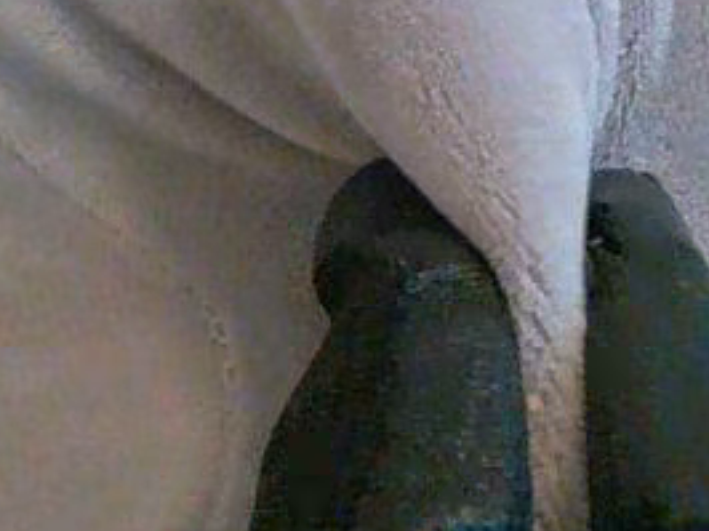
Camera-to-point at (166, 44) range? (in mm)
101 mm.
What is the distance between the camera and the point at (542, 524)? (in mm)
69 mm.
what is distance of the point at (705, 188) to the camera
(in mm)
109 mm.
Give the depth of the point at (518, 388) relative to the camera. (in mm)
68 mm.
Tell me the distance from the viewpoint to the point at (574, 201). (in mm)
76 mm.
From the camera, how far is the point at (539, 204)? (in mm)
75 mm.
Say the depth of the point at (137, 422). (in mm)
120 mm.
